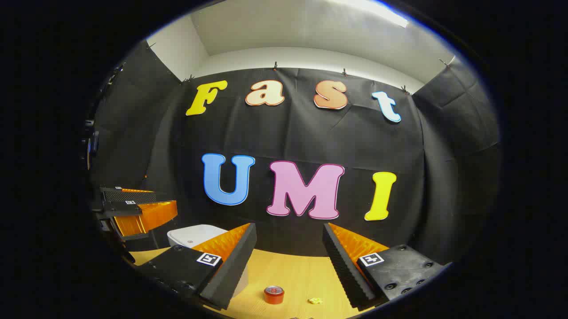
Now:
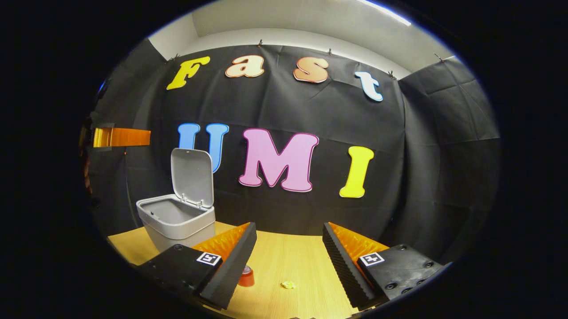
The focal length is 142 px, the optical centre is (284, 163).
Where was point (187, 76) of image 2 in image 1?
[206, 102]
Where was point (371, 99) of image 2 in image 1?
[390, 120]
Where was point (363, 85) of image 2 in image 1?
[381, 107]
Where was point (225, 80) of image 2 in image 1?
[246, 108]
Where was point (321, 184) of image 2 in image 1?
[347, 211]
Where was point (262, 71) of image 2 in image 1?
[282, 98]
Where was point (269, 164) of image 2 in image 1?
[296, 195]
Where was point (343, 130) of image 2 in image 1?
[367, 157]
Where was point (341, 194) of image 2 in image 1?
[366, 218]
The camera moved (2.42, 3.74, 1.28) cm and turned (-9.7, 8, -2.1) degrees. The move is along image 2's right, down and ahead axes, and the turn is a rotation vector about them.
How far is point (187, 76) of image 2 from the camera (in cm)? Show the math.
Match in image 1: (206, 102)
Lens distortion: too large to triangulate
Estimated depth ≈ 44.8 cm
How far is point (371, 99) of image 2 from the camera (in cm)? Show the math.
Match in image 1: (390, 120)
Lens distortion: too large to triangulate
Estimated depth ≈ 46.6 cm
